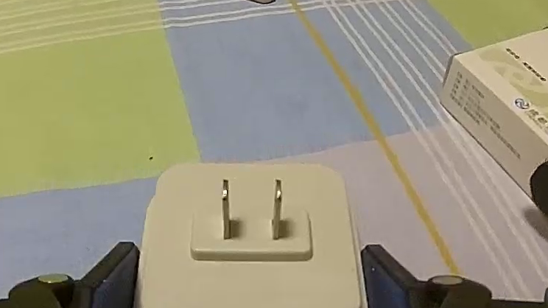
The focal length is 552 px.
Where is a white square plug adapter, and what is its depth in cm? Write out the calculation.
Position in the image: (250, 281)
Edge pixels: (138, 275), (362, 274)
Apparent size = √((362 − 138)² + (275 − 274)²) = 224 px
Actual size ≈ 5.6 cm
Depth = focal length × actual size ÷ apparent size = 552 × 5.6 ÷ 224 = 13.8 cm
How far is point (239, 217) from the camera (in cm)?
14.3
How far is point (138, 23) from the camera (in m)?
0.274
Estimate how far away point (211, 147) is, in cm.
21.2
